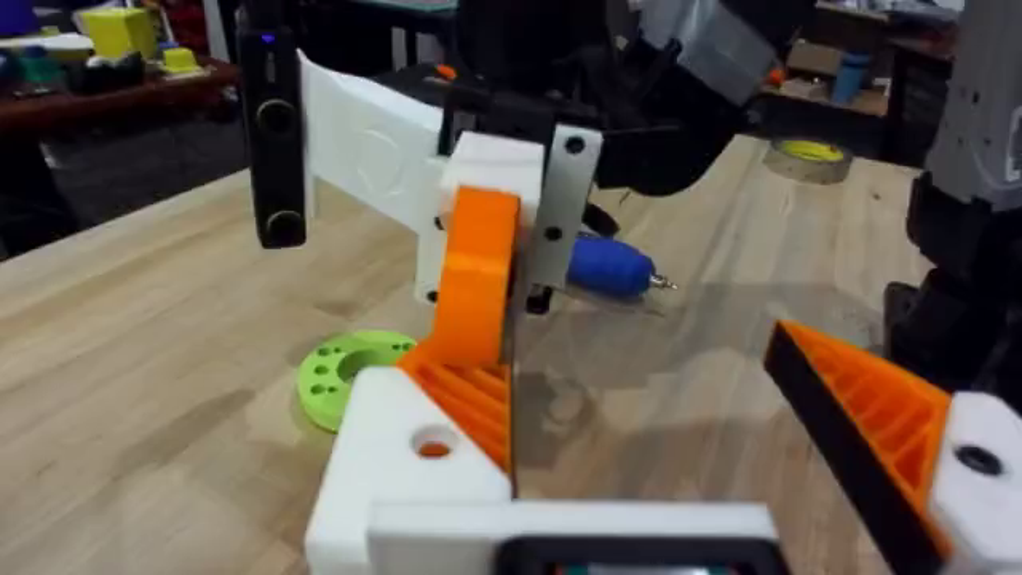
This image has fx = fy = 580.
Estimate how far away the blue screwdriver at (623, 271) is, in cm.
50.6
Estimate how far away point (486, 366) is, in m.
0.17
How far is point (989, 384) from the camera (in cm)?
39.9
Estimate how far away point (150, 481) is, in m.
0.33
